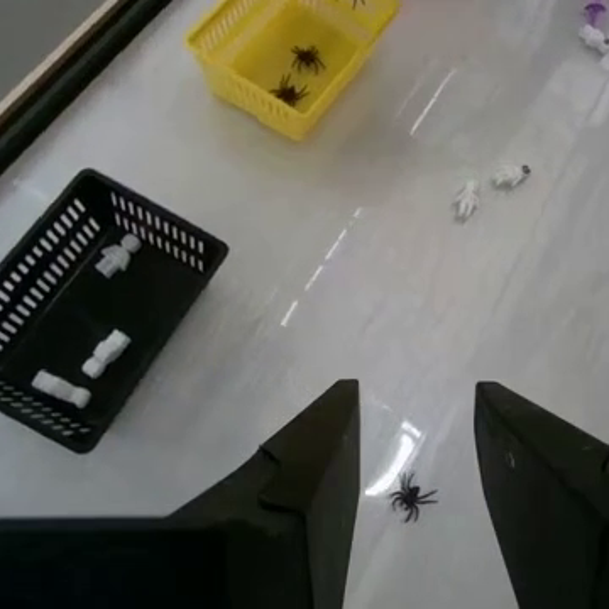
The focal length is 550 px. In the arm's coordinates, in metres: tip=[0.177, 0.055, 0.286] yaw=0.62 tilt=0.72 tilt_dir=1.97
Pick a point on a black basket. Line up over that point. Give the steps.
Black basket: at (78, 313)
Spot straight below the gripper: (310, 481)
Offset right in the picture ≈ -0.165 m
Offset up in the picture ≈ 0.109 m
Picture right, in the arm's axes = (cos(yaw), sin(yaw)) = (cos(0.62), sin(0.62)) = (0.814, 0.581)
Picture up, in the arm's axes = (-sin(yaw), cos(yaw)) = (-0.581, 0.814)
Move = offset right * picture right + offset up * picture up = -0.165 * (0.814, 0.581) + 0.109 * (-0.581, 0.814) = (-0.198, -0.007) m
New position = tip + move = (0.177, 0.055) + (-0.198, -0.007) = (-0.021, 0.048) m
Length of the move = sqrt((-0.198)^2 + (-0.007)^2) = 0.198 m
Lined up to begin with (within 0.02 m)? 0.198 >= 0.02, so no
